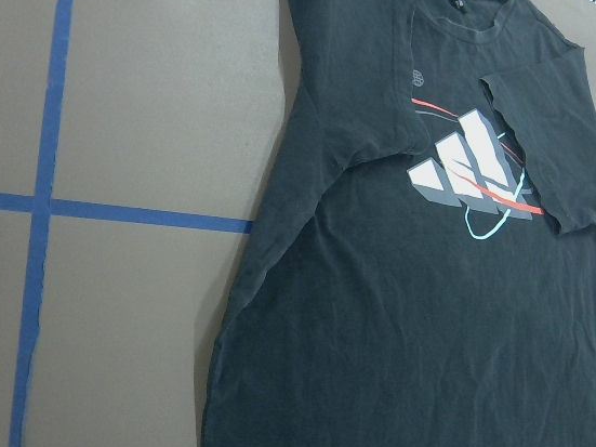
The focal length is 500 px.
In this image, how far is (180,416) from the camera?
0.998 feet

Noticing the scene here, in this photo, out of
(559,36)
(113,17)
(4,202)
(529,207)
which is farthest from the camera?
(559,36)

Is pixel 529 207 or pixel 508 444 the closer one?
pixel 508 444

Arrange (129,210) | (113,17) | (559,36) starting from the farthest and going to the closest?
(559,36), (113,17), (129,210)

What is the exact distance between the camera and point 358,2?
48.0 cm

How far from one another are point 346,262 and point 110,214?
0.587 feet

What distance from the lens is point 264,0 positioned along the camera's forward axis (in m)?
0.42

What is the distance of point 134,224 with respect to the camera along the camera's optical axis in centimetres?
31.9

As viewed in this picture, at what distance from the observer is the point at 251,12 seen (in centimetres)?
41.4

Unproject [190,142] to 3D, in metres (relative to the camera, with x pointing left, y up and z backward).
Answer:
(0.076, 0.058, -0.355)

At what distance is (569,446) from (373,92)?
0.37 metres

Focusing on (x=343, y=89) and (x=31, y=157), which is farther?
(x=343, y=89)

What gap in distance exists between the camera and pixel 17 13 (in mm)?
315

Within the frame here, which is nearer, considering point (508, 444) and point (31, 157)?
point (31, 157)

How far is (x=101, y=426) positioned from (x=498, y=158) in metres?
0.44

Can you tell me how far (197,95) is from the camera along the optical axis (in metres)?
0.37

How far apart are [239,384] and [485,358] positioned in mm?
232

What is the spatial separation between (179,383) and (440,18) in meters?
0.45

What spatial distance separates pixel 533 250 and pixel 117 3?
0.44 meters

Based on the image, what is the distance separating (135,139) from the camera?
0.33 metres

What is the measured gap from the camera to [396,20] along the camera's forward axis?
1.642ft

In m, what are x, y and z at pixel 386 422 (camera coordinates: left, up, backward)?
(-0.066, -0.148, -0.376)

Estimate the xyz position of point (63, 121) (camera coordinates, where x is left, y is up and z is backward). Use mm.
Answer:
(148, 64, -312)
